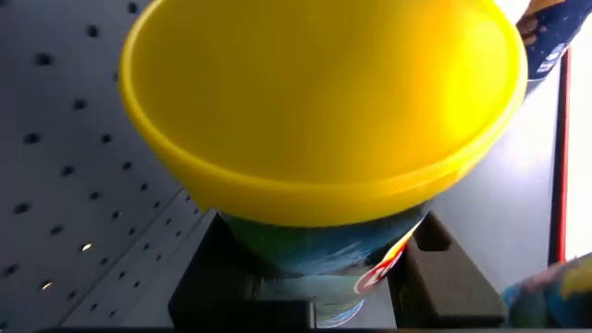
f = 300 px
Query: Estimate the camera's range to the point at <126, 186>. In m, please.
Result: approx. 0.207 metres
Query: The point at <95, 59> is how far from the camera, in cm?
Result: approx. 16.4 centimetres
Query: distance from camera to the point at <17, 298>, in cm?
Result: approx. 16.8 centimetres
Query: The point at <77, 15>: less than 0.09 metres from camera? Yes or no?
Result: no
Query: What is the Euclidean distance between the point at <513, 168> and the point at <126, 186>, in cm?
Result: approx. 35.0 centimetres
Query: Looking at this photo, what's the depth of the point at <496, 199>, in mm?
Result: approx. 278 millimetres
